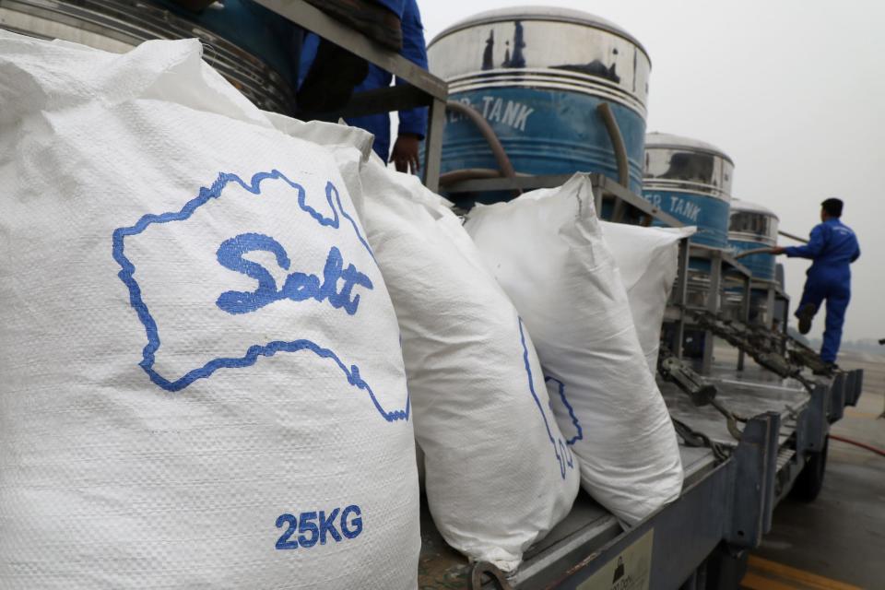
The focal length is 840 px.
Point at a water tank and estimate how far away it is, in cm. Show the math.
Position in the image: (542, 89)
Opposite edges: (430, 67), (643, 110)
Size in pixels = √((643 − 430)² + (110 − 67)²) = 217 px
Real size ≈ 110.5 cm
Depth = focal length × real size / size in pixels = 840 × 110.5 / 217 = 427.7 cm
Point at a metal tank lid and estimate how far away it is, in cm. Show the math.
Position in the image: (539, 17)
Opposite edges: (434, 37), (644, 48)
Size in pixels = √((644 − 434)² + (48 − 37)²) = 210 px
Real size ≈ 106.8 cm
Depth = focal length × real size / size in pixels = 840 × 106.8 / 210 = 427.2 cm
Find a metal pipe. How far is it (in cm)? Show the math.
Position in the image: (486, 135)
Opposite edges: (454, 100), (515, 174)
Size in pixels = √((515 − 454)² + (174 − 100)²) = 96 px
Real size ≈ 47.6 cm
Depth = focal length × real size / size in pixels = 840 × 47.6 / 96 = 416.5 cm
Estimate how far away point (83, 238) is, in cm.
178.6
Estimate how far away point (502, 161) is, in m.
4.115
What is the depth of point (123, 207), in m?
1.798
